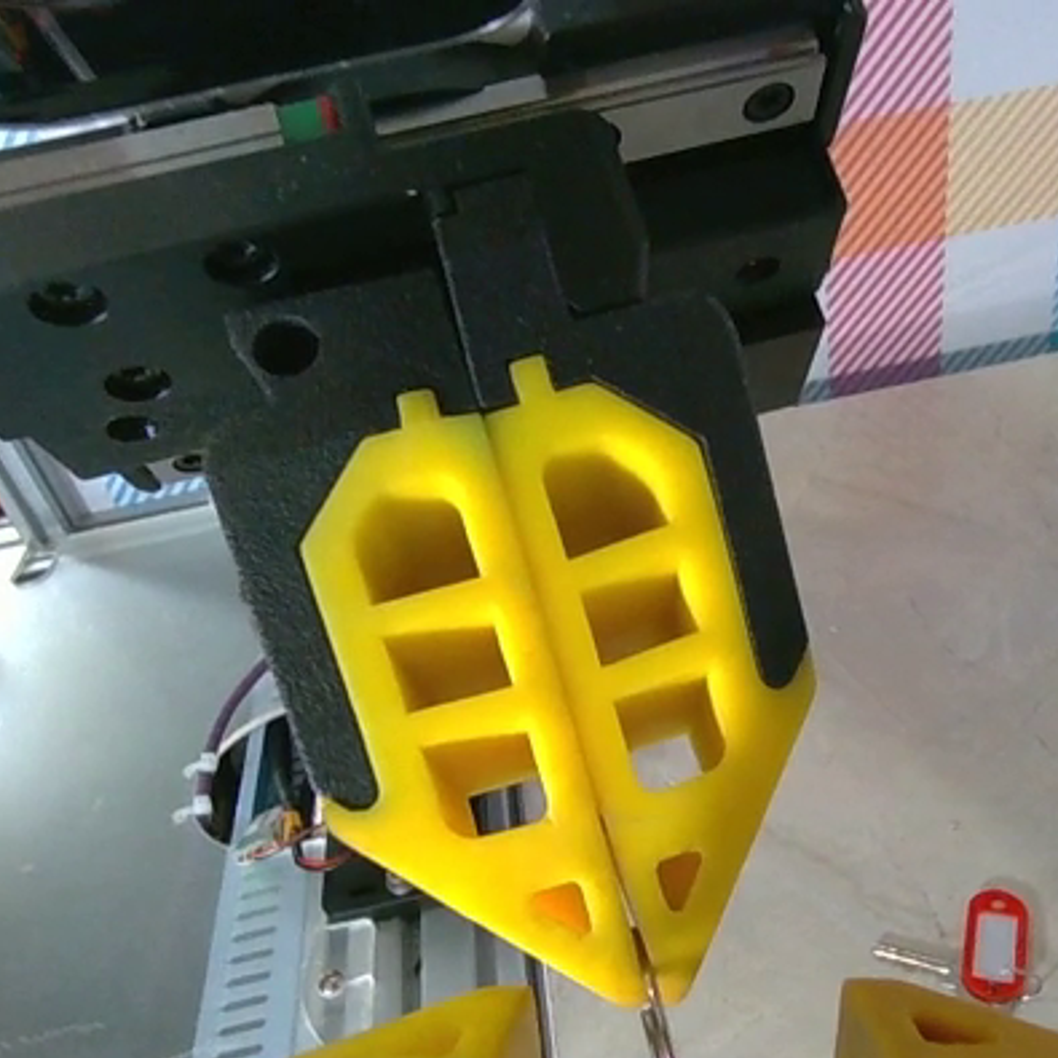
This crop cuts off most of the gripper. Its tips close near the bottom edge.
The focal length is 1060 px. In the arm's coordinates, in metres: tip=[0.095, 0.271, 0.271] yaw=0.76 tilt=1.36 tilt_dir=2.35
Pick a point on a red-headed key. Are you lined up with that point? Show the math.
Red-headed key: pixel (995, 944)
Spot straight below the gripper: below the picture
Offset right in the picture ~ 0.092 m
Offset up in the picture ~ 0.184 m
Picture right, in the arm's axes = (cos(yaw), sin(yaw)) = (cos(0.76), sin(0.76)) = (0.725, 0.689)
Picture up, in the arm's axes = (-sin(yaw), cos(yaw)) = (-0.689, 0.725)
Move = offset right * picture right + offset up * picture up = 0.092 * (0.725, 0.689) + 0.184 * (-0.689, 0.725) = (-0.060, 0.197) m
Target = tip + move = (0.095, 0.271) + (-0.060, 0.197) = (0.035, 0.468) m
Distance to move = sqrt((-0.060)**2 + 0.197**2) = 0.206 m
Lined up (within 0.02 m)? 0.206 >= 0.02, so no
